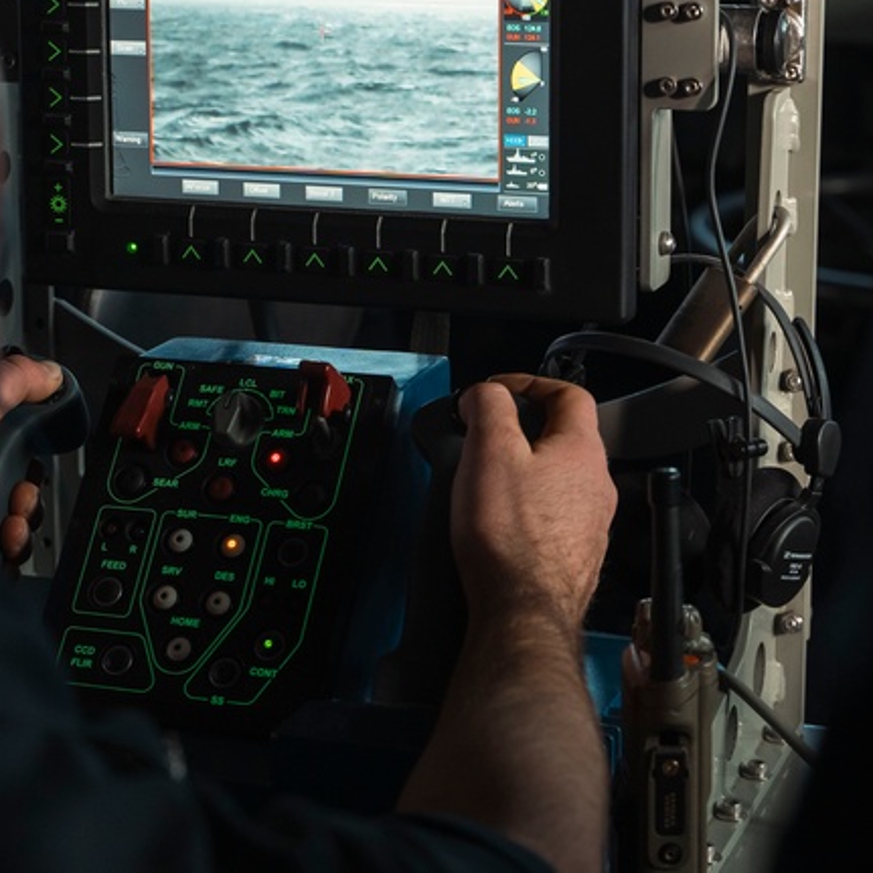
The control panel near (242, 529) lies at roughly 6.7 feet from the camera.
The distance from the camera to the black monitor housing near (339, 33) is 6.7 feet.
The z-distance from the camera to the headset near (748, 491) is 6.4 feet.
